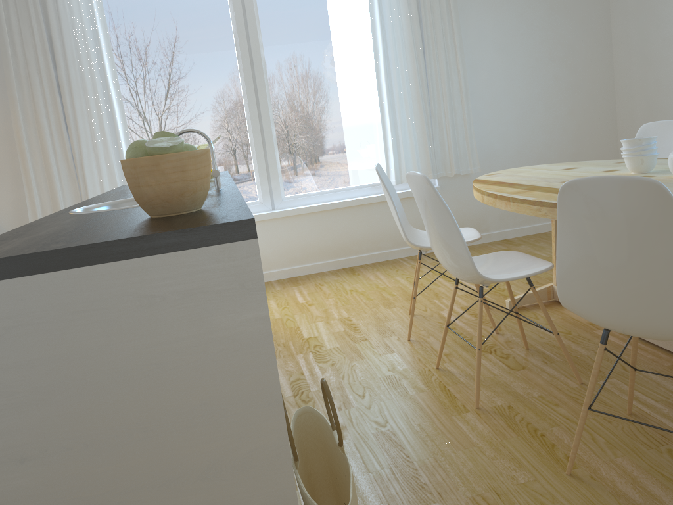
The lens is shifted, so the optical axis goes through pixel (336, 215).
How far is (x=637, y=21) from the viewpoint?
4.66 m

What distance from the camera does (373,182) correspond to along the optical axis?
15.7 feet

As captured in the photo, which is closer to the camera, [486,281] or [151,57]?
[486,281]

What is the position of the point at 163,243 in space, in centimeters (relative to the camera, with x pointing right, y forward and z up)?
(-32, 108, -5)

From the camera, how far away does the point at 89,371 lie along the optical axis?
108cm

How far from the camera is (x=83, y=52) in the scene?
13.4 feet

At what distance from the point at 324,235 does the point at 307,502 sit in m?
3.39

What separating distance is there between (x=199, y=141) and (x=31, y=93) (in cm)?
119

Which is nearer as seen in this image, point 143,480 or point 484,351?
point 143,480

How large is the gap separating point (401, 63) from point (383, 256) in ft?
5.07

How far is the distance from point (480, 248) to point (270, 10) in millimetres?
2515

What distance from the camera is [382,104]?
4605mm

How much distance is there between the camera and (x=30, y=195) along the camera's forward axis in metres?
4.11

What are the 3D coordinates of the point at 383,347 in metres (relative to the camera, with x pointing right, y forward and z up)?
(0.24, 2.91, -0.66)

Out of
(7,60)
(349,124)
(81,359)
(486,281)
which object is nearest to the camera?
(81,359)

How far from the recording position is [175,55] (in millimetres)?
4368

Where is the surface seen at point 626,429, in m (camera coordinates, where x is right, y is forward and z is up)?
(0.96, 1.93, -0.71)

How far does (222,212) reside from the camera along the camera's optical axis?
1280mm

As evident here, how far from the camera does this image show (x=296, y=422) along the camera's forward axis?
1665 millimetres

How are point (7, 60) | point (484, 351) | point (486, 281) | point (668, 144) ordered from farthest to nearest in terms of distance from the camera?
point (7, 60), point (668, 144), point (484, 351), point (486, 281)

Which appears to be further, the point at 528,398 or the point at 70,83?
the point at 70,83

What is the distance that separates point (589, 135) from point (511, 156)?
75cm

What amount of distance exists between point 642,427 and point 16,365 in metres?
1.86
